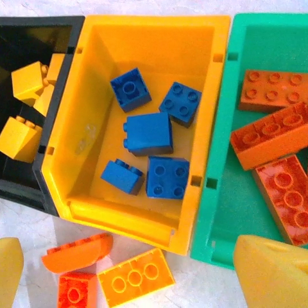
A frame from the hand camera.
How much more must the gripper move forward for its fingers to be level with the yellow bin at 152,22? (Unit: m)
Something like 0.16 m.
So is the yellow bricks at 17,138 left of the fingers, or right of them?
Left, that's it.
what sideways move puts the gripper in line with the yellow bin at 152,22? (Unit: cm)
Best guess: 2 cm to the right.
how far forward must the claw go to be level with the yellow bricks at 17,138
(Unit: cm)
The yellow bricks at 17,138 is 18 cm ahead.
